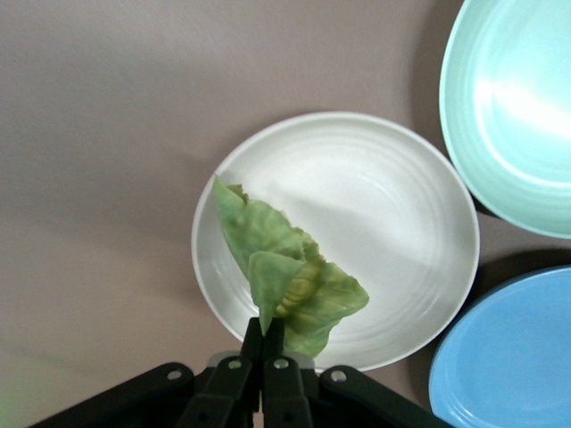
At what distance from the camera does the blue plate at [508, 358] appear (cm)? 28.0 centimeters
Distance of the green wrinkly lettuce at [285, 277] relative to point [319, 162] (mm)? 114 millimeters
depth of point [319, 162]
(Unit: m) 0.237 meters
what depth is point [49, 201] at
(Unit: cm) 27.5 centimeters
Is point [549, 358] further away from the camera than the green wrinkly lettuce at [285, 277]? yes
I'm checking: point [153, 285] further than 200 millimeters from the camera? yes
